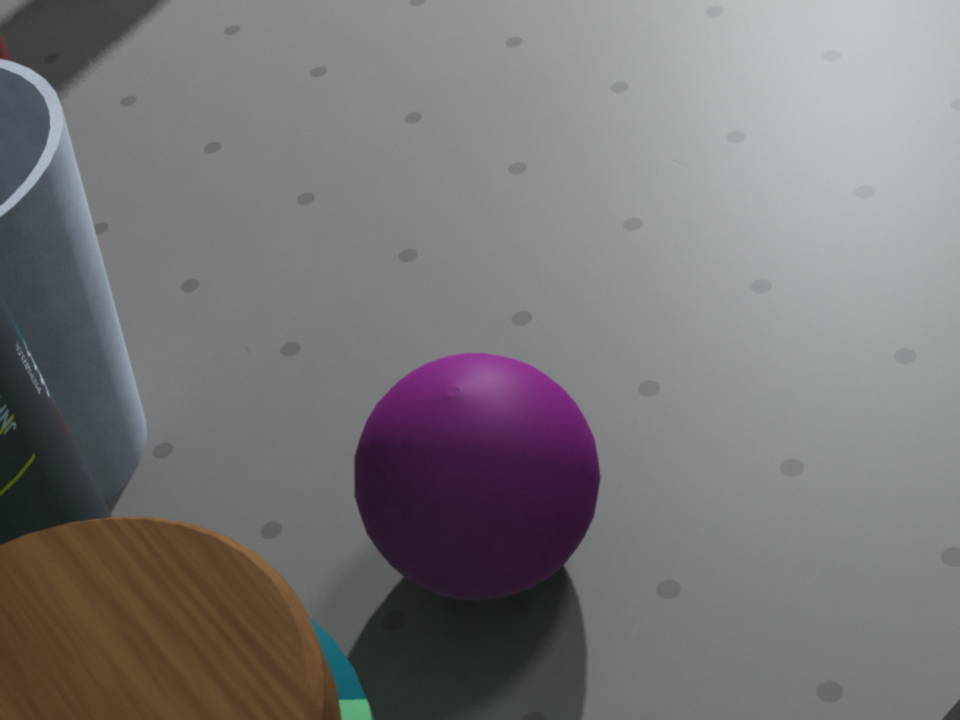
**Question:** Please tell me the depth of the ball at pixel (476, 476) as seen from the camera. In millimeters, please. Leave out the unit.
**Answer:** 387

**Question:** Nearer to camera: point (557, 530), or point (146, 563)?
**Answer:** point (146, 563)

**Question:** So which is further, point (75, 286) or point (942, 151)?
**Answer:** point (942, 151)

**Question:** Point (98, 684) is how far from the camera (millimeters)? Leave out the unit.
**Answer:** 254

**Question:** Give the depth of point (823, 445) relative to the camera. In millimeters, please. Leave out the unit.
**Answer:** 440

